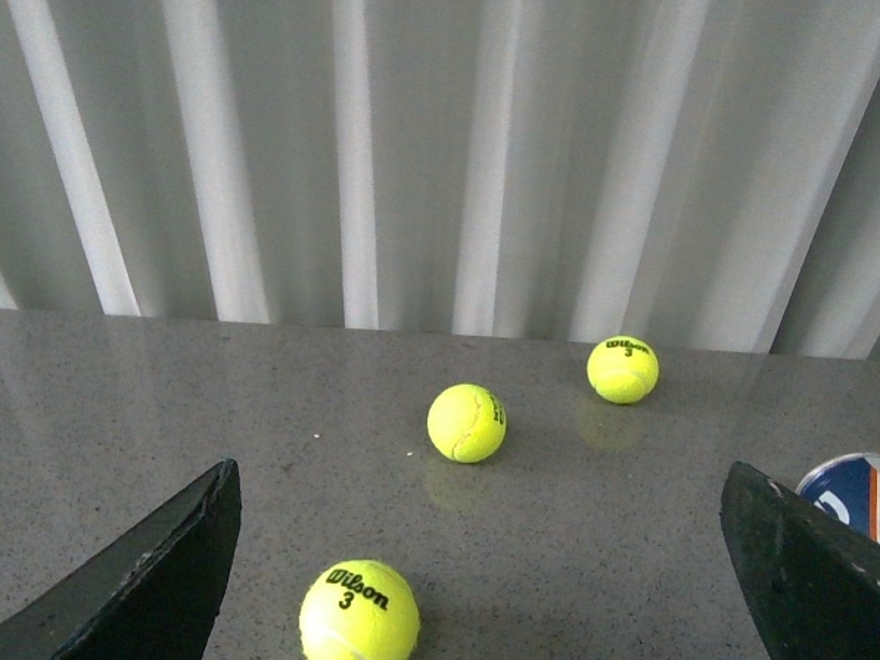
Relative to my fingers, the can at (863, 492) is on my right.
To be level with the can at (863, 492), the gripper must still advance 17 cm.
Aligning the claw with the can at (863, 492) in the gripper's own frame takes 24 cm to the right and 16 cm down.
